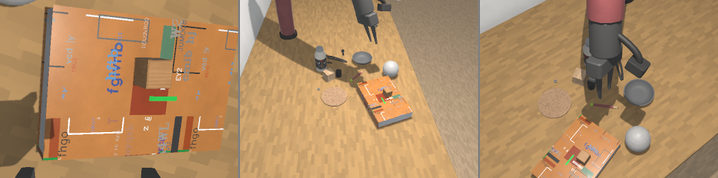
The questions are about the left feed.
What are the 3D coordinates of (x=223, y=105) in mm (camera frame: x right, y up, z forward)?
(118, -19, 353)

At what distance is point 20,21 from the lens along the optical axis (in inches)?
10.78

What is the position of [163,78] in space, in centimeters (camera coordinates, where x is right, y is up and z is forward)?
(4.0, 1.0, 28.0)

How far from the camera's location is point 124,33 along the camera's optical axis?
0.932 ft

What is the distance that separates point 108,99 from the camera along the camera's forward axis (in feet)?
0.953

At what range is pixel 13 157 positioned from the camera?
296mm

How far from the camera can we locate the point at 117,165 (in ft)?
1.144

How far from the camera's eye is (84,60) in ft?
0.893

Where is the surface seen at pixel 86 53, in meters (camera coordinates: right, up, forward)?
(-0.029, 0.032, 0.272)

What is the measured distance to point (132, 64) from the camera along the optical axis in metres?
0.294

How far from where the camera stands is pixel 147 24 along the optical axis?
0.293 m

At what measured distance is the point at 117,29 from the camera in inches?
11.02
